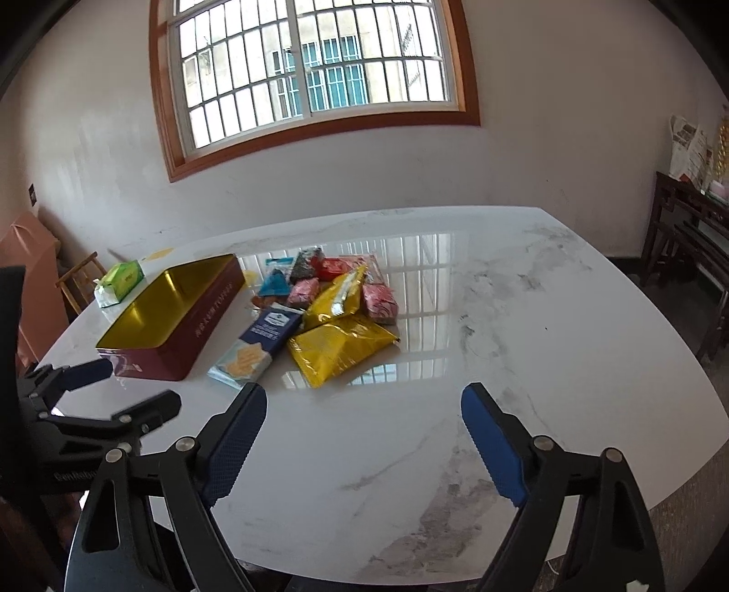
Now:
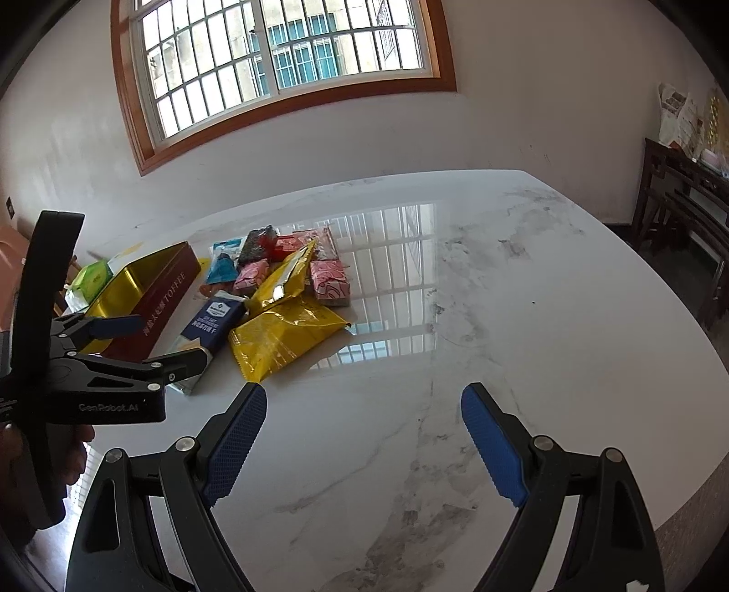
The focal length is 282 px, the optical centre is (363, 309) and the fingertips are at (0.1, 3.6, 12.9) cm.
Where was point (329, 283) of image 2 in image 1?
[382, 304]
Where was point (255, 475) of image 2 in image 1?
[320, 460]
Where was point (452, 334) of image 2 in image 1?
[481, 351]
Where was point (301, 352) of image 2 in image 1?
[359, 360]
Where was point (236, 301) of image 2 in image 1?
[295, 313]
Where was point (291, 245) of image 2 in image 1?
[337, 267]
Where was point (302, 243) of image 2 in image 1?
[350, 267]
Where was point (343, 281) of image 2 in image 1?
[393, 303]
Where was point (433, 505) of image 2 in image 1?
[471, 479]
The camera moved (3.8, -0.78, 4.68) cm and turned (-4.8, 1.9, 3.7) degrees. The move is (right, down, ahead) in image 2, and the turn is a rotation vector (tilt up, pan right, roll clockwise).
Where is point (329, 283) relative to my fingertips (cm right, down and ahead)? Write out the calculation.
In image 1: (382, 304)
Lens distortion: small
Without the rotation = (382, 304) rotated by (4.8, -1.9, -3.7) degrees = (372, 279)
Shift in x = 372 - 329 = 43 px
Pixels from centre = 372 - 363 = 9 px
Depth = (focal length * move right - pixels from centre * move ahead) / shift = (282 * 3.8 - 9 * 4.68) / 43 = (1071.6 - 42.12) / 43 = 1029.48 / 43 = 23.9 cm
Right of the camera = (x - centre x) * depth / focal length = (329 - 363) * 23.9 / 282 = -2.9 cm
Down from the camera = (y - centre y) * depth / focal length = (283 - 309) * 23.9 / 282 = -2.2 cm
Offset = (right, down, depth) - fingertips = (-2.9, -2.2, 23.9) - (0.1, 3.6, 12.9) = (-3.0, -5.8, 11.0) cm
Is that point where the fingertips would close? no
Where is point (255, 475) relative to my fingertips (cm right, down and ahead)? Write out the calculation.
In image 1: (320, 460)
Lens distortion: too large to triangulate
Estimated depth: about 15.0 cm
Right of the camera: about -7.0 cm
Down from the camera: about 10.8 cm
Offset = (right, down, depth) - fingertips = (-7.0, 10.8, 15.0) - (0.1, 3.6, 12.9) = (-7.1, 7.2, 2.1) cm
Is that point where the fingertips would close? no
